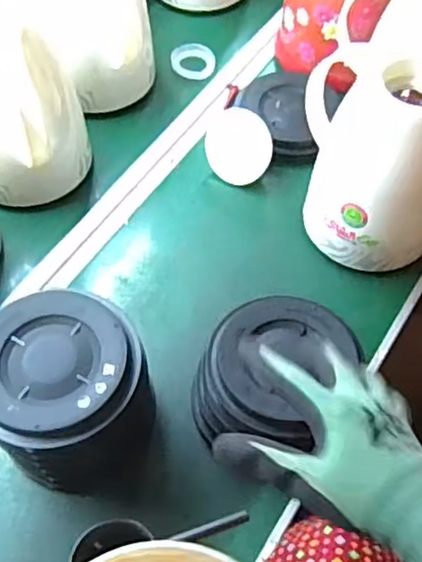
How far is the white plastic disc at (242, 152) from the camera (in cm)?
79.7
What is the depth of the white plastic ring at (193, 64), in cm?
91.9
